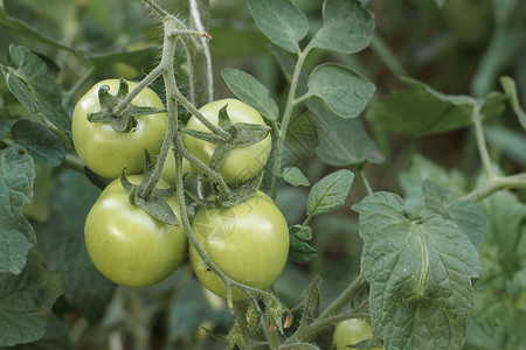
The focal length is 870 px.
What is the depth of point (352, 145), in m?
0.677
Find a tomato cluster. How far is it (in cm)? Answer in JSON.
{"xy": [159, 240], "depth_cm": 50.0}
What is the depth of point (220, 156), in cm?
50.1
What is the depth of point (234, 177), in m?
0.518
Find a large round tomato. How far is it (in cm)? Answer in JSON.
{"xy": [132, 239], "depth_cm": 49.3}
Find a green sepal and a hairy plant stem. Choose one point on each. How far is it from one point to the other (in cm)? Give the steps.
Green sepal: pixel (125, 116), depth ≈ 49.4 cm
Hairy plant stem: pixel (286, 119), depth ≈ 56.0 cm
Offset in the image plane ≈ 9.3 cm
Depth offset = 56.0 − 49.4 = 6.6 cm
Total distance = √(offset in the image plane² + depth offset²) = √(9.3² + 6.6²) = 11.4 cm
